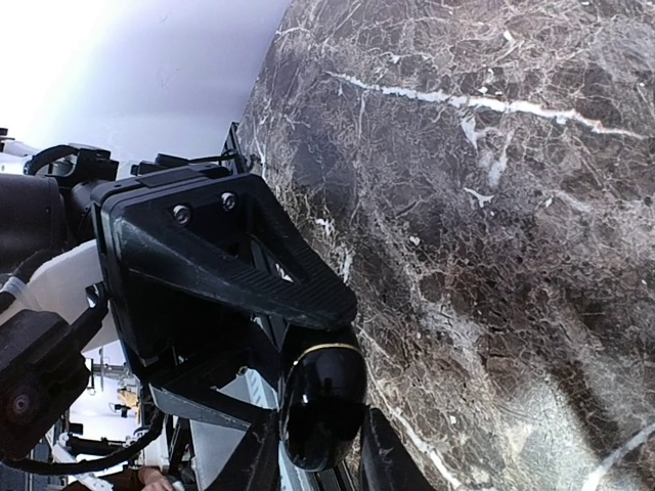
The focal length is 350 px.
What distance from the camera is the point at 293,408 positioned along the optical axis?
0.281 feet

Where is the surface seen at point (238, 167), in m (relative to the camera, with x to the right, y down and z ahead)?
(-0.118, -0.119, 0.509)

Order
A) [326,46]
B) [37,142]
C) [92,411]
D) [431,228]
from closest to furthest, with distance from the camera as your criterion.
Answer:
[431,228], [326,46], [37,142], [92,411]

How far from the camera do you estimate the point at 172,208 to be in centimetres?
11.0

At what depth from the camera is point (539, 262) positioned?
121 mm

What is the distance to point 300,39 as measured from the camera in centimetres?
38.8

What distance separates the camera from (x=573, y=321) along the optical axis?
0.104 meters

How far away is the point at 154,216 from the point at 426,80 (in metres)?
0.173

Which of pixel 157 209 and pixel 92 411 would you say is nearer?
pixel 157 209

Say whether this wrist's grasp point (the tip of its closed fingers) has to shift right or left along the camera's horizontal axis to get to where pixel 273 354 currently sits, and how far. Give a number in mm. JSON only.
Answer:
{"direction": "left", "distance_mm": 21}

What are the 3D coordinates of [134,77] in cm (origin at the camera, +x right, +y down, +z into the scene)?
(-31.2, -28.8, 49.4)

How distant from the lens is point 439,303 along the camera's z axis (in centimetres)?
16.5

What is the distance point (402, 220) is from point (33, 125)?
67.2 centimetres

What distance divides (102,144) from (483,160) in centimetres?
63.5

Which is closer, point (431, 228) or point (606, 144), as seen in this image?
point (606, 144)

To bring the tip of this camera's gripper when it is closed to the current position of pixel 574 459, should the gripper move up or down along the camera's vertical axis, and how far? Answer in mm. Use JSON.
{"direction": "down", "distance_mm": 28}

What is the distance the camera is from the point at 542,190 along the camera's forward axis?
123 mm

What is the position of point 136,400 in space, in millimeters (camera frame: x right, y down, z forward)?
(-1754, 1494, 2867)

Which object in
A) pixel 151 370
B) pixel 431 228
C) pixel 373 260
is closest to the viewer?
pixel 151 370

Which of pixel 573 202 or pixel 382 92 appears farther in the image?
pixel 382 92

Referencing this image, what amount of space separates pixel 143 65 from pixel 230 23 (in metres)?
0.163

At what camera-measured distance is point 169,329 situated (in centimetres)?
13.8

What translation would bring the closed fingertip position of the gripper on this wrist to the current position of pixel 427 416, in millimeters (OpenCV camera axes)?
(55, 35, 64)

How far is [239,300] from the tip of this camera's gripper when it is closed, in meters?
0.043

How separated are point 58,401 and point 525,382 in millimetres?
177

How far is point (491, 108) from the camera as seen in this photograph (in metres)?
0.148

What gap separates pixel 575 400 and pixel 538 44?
0.505 feet
